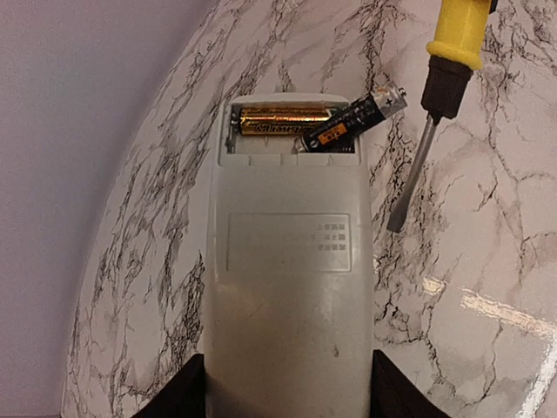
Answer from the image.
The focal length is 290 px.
Need depth of the point at column 184, row 375 from the camera. (Unit: centimeters) Leave out the unit. 7.5
Ranking the point at column 338, row 118 and the point at column 493, row 95 by distance from the camera, which comes out farther? point at column 493, row 95
Camera distance of the point at column 249, row 399, in centimeters? Leave out the unit. 7.6
